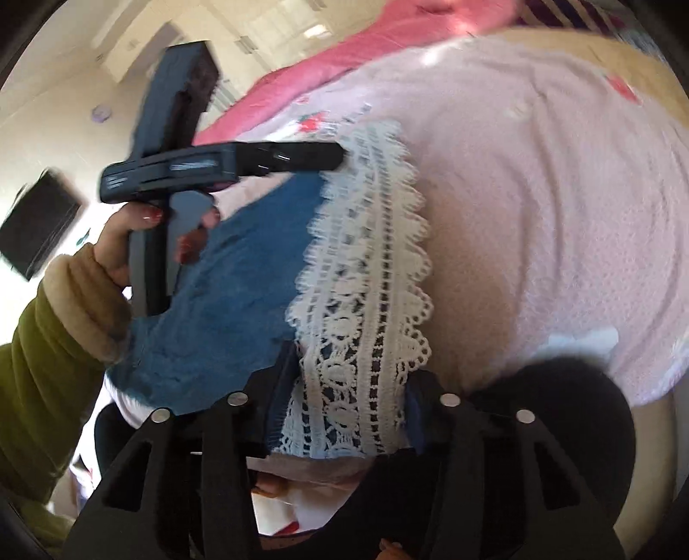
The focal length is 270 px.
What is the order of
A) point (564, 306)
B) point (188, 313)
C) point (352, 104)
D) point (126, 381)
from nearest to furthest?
point (564, 306) → point (188, 313) → point (126, 381) → point (352, 104)

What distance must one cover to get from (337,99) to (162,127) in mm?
397

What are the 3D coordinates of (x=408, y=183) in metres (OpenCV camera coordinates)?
(0.037, -0.056, 0.137)

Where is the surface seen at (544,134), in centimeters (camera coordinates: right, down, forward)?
(13.2, -9.8, 11.3)

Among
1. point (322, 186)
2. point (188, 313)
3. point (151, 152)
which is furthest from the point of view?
point (188, 313)

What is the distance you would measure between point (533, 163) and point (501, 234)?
0.182 ft

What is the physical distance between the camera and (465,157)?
0.144 metres

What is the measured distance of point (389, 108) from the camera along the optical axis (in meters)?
0.263

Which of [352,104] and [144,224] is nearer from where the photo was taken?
[144,224]

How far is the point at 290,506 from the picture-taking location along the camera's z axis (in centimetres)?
49.5

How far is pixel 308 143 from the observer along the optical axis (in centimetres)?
13.1

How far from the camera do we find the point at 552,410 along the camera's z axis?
3.01 inches

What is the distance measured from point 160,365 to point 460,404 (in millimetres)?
279

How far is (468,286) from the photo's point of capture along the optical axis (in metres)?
0.111

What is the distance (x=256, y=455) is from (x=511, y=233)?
13.8 cm

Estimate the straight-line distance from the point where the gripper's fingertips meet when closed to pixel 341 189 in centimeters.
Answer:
9.9

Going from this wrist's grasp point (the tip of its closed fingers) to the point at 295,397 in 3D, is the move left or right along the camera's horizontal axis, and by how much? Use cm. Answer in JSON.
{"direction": "left", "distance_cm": 2.1}

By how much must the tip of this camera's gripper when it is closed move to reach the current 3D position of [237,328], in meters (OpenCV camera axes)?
(-0.074, -0.005, 0.043)

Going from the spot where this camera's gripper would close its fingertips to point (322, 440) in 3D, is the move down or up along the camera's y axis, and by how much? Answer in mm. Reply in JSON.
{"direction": "down", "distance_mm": 32}

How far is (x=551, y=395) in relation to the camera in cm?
8.0

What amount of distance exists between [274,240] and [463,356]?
0.148 meters

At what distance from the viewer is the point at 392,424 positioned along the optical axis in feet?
0.304

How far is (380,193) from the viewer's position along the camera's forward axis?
0.137m

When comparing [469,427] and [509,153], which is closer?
[469,427]

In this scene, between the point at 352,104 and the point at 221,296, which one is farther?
the point at 352,104

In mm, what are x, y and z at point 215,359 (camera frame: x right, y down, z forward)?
(-93, 56, 174)

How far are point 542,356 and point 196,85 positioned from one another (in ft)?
0.840
